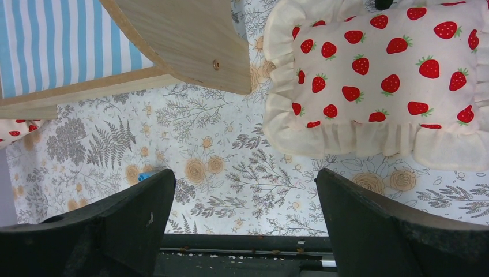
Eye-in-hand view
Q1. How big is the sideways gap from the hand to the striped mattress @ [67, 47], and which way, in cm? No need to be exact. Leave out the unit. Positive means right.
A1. -29

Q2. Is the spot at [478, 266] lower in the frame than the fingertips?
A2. yes

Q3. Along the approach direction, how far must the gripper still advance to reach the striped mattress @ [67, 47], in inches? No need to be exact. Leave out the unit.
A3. 11

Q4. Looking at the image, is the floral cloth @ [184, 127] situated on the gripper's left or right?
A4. left

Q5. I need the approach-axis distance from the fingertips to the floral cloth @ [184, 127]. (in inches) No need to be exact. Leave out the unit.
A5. 8

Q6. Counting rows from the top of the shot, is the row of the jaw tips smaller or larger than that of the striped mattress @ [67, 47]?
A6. larger

